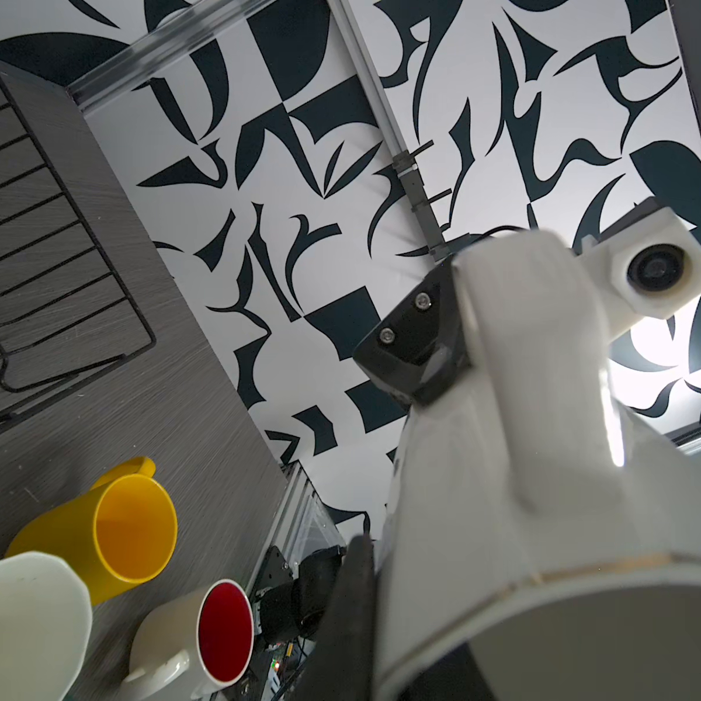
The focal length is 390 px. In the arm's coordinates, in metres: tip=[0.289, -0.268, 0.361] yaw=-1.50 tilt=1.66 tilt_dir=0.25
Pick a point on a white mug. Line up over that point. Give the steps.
White mug: pixel (191, 648)
Spot straight below the gripper: left of the picture
Offset right in the picture ≈ 0.160 m
Offset up in the picture ≈ 0.193 m
Picture right, in the arm's axes = (cos(yaw), sin(yaw)) = (cos(-1.50), sin(-1.50)) = (0.071, -0.997)
Picture up, in the arm's axes = (-sin(yaw), cos(yaw)) = (0.997, 0.071)
Move = offset right · picture right + offset up · picture up = 0.160 · (0.071, -0.997) + 0.193 · (0.997, 0.071) = (0.204, -0.146) m
Target = tip + move = (0.289, -0.268) + (0.204, -0.146) = (0.493, -0.414) m
Length of the move = √(0.204² + (-0.146)²) = 0.251 m
Lined up already (within 0.02 m)? 0.251 ≥ 0.02, so no
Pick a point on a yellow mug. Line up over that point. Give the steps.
Yellow mug: pixel (113, 531)
Spot straight below the gripper: left of the picture
Offset right in the picture ≈ 0.048 m
Offset up in the picture ≈ 0.231 m
Picture right, in the arm's axes = (cos(yaw), sin(yaw)) = (cos(-1.50), sin(-1.50)) = (0.071, -0.997)
Picture up, in the arm's axes = (-sin(yaw), cos(yaw)) = (0.997, 0.071)
Move = offset right · picture right + offset up · picture up = 0.048 · (0.071, -0.997) + 0.231 · (0.997, 0.071) = (0.234, -0.031) m
Target = tip + move = (0.289, -0.268) + (0.234, -0.031) = (0.523, -0.299) m
Length of the move = √(0.234² + (-0.031)²) = 0.236 m
Lined up already (within 0.02 m)? 0.236 ≥ 0.02, so no
